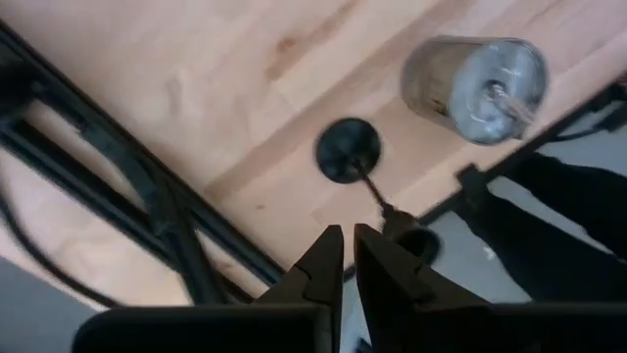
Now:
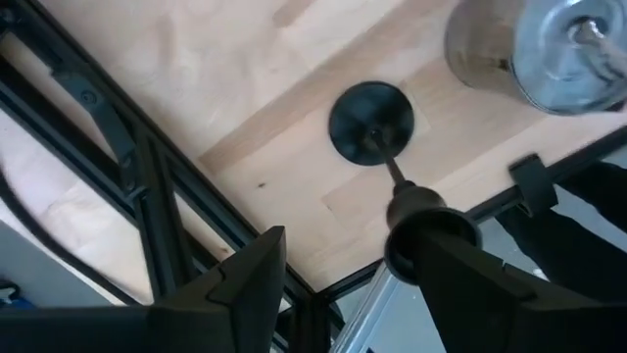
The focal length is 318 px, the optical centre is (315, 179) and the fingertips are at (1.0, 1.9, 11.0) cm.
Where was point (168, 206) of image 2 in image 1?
[192, 234]
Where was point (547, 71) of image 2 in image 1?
[472, 116]
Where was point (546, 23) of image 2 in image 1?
[470, 85]
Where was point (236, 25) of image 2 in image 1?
[235, 81]
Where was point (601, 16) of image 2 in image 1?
[501, 80]
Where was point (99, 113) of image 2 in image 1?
[122, 161]
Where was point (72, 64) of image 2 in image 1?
[93, 121]
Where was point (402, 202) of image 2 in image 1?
[392, 224]
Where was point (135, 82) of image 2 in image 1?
[146, 131]
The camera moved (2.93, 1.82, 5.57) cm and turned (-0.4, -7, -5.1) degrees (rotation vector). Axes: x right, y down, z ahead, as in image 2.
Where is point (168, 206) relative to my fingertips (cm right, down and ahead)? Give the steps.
In image 1: (192, 234)
Lens distortion: small
Corrected for the turn = (192, 234) rotated by (0.4, 7, 5.1) degrees = (231, 221)
Shift in x = 231 - 168 = 63 px
Pixels from centre = 231 - 315 = -84 px
Depth = (focal length × move right - pixels from centre × move ahead) / shift = (318 × 2.93 - (-84) × 5.57) / 63 = (931.74 - (-467.88)) / 63 = 1399.62 / 63 = 22.2 cm
Right of the camera = (x - centre x) × depth / focal length = (168 - 315) × 22.2 / 318 = -10.3 cm
Down from the camera = (y - centre y) × depth / focal length = (206 - 179) × 22.2 / 318 = 1.9 cm
From the fingertips = (right, down, depth) - fingertips = (-10.3, 1.9, 22.2) - (1.0, 1.9, 11.0) = (-11.3, 0.0, 11.2) cm
Between the fingers? no
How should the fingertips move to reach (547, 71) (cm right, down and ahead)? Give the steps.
In image 1: (472, 116)
Lens distortion: small
Corrected for the turn = (472, 116) rotated by (0.4, 7, 5.1) degrees = (530, 126)
Shift in y = 126 - 71 = 55 px
Pixels from centre = 126 - 179 = -53 px
Depth = (focal length × move down - pixels from centre × move ahead) / shift = (318 × 1.82 - (-53) × 5.57) / 55 = (578.76 - (-295.21)) / 55 = 873.97 / 55 = 15.9 cm
Right of the camera = (x - centre x) × depth / focal length = (547 - 315) × 15.9 / 318 = 11.6 cm
Down from the camera = (y - centre y) × depth / focal length = (71 - 179) × 15.9 / 318 = -5.4 cm
From the fingertips = (right, down, depth) - fingertips = (11.6, -5.4, 15.9) - (1.0, 1.9, 11.0) = (10.6, -7.3, 4.9) cm
Between the fingers? no
